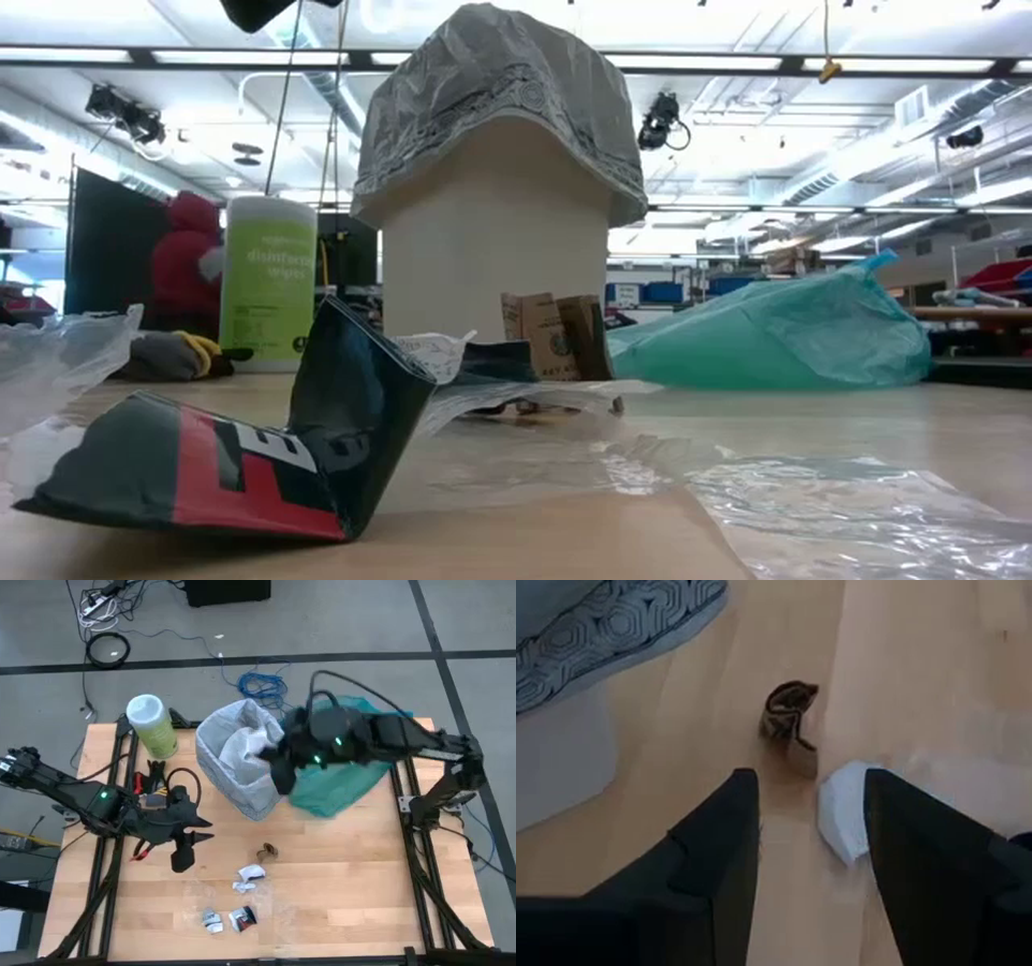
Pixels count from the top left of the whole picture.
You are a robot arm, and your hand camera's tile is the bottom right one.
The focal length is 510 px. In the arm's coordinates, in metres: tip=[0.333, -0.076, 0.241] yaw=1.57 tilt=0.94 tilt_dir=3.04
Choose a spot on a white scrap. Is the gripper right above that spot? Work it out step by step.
White scrap: at (845, 809)
Spot straight below the gripper: (733, 956)
Error right in the image ≈ 0.072 m
Error up in the image ≈ 0.091 m
Image right, in the arm's axes = (cos(yaw), sin(yaw)) = (cos(1.57), sin(1.57)) = (0.001, 1.000)
Image up, in the arm's axes = (-sin(yaw), cos(yaw)) = (-1.000, 0.001)
Move = error right × image right + error up × image up = 0.072 × (0.001, 1.000) + 0.091 × (-1.000, 0.001) = (-0.091, 0.072) m
Goal = tip + move = (0.333, -0.076) + (-0.091, 0.072) = (0.242, -0.004) m
Length of the move = √((-0.091)² + 0.072²) = 0.116 m
Lined up (within 0.02 m)? 0.116 ≥ 0.02, so no
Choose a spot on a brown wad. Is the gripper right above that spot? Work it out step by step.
Brown wad: at (791, 713)
Spot straight below the gripper: (733, 956)
Error right in the image ≈ 0.028 m
Error up in the image ≈ 0.138 m
Image right, in the arm's axes = (cos(yaw), sin(yaw)) = (cos(1.57), sin(1.57)) = (0.001, 1.000)
Image up, in the arm's axes = (-sin(yaw), cos(yaw)) = (-1.000, 0.001)
Move = error right × image right + error up × image up = 0.028 × (0.001, 1.000) + 0.138 × (-1.000, 0.001) = (-0.138, 0.028) m
Goal = tip + move = (0.333, -0.076) + (-0.138, 0.028) = (0.195, -0.048) m
Length of the move = √((-0.138)² + 0.028²) = 0.141 m
Lined up (within 0.02 m)? 0.141 ≥ 0.02, so no
